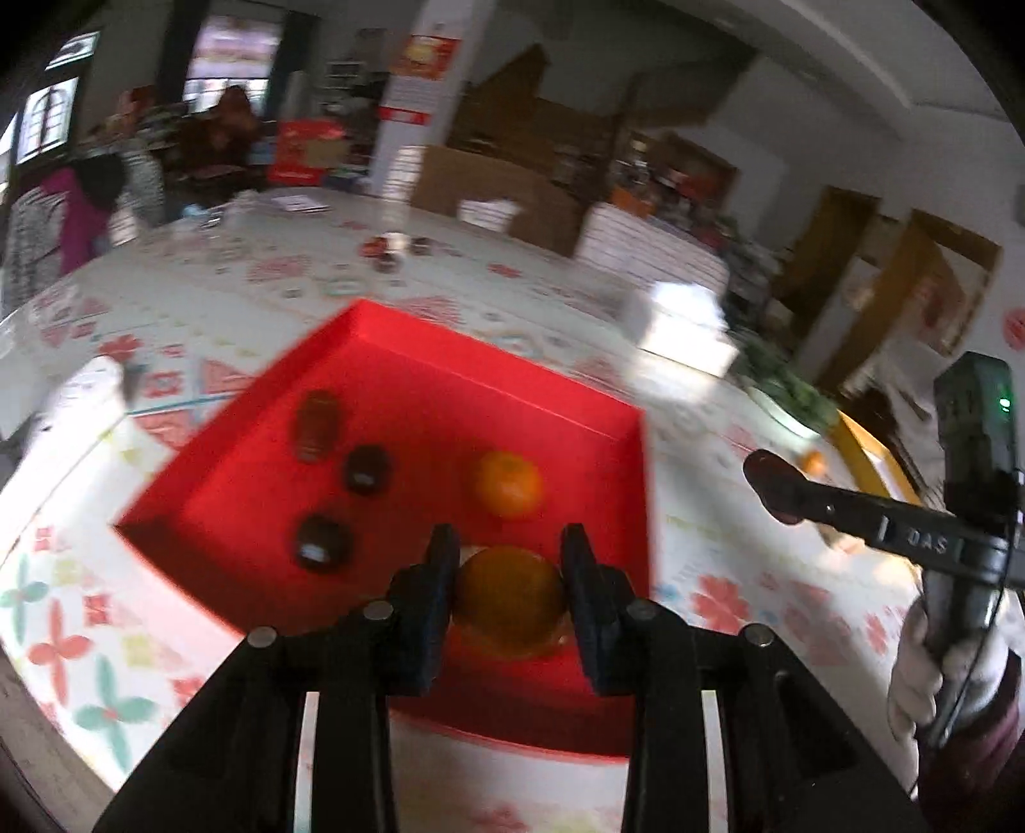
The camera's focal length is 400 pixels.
Edge to edge, the yellow-orange round fruit @ (507,481) spans 3.6 centimetres.
The camera is separated from the shallow red plastic tray by 26.4 centimetres.
